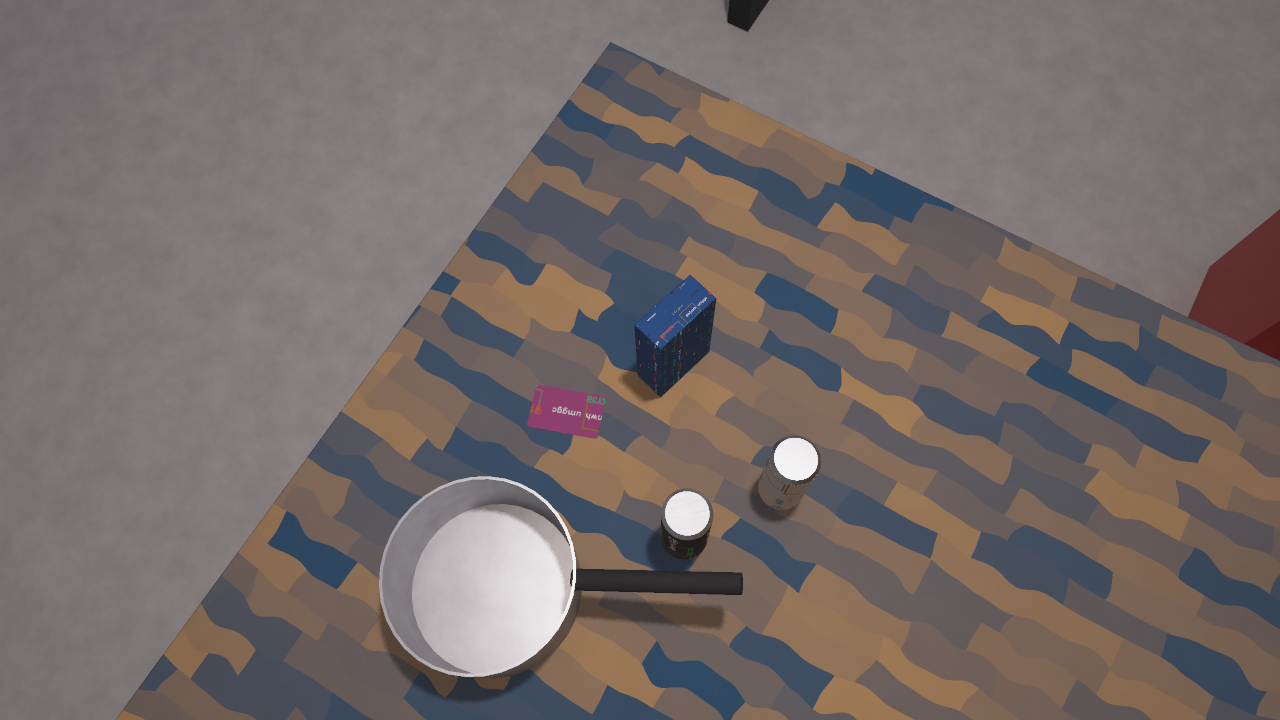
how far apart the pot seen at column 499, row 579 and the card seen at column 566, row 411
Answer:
about 21.0 cm
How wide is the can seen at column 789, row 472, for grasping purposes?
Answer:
about 4.8 cm
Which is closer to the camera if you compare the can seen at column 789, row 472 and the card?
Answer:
the can
